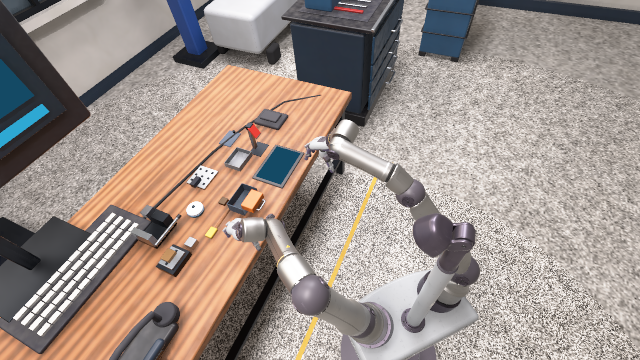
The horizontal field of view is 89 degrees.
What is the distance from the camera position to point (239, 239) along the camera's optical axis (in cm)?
105.7

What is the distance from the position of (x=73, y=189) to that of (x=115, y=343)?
209.6 cm

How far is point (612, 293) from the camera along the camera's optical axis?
79.88 inches

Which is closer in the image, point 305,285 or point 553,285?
point 305,285

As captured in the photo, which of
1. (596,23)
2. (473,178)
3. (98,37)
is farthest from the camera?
(596,23)

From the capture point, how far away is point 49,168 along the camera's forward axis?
9.791 feet

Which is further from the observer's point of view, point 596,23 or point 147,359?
point 596,23

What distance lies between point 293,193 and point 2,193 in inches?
112.48

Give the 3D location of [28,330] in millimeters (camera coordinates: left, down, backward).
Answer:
(1178, 608, -1314)

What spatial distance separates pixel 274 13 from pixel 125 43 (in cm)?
174.4

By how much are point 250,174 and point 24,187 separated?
247.1 cm

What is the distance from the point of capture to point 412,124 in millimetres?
3052

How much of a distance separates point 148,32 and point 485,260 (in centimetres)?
431.9

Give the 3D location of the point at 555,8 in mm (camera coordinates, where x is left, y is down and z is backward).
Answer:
(-2943, -2144, -4064)

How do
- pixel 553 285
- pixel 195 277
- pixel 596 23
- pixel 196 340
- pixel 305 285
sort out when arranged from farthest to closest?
pixel 596 23, pixel 553 285, pixel 195 277, pixel 196 340, pixel 305 285

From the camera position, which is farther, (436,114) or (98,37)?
(98,37)

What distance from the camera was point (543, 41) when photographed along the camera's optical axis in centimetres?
375.7

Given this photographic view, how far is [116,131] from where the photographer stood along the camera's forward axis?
10.638 feet

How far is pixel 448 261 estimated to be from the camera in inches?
30.60

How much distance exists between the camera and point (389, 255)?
2270 mm

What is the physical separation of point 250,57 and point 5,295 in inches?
127.59

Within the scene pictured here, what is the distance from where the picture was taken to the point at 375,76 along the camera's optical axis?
9.092ft

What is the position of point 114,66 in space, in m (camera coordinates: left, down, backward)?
(2.320, -1.281, -3.671)
